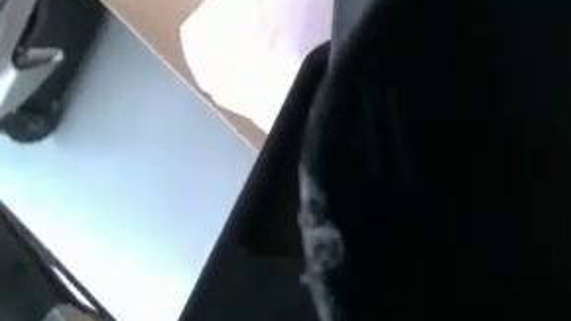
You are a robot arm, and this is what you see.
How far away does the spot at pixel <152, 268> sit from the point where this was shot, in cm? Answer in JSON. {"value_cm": 158.2}
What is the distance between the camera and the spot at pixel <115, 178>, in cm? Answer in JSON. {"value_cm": 170.8}
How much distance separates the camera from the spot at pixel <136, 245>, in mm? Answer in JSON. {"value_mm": 1626}
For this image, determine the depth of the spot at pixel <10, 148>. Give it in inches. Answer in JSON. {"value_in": 77.9}
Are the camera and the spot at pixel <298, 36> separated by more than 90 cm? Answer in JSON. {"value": false}
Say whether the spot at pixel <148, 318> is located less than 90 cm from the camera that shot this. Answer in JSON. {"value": false}
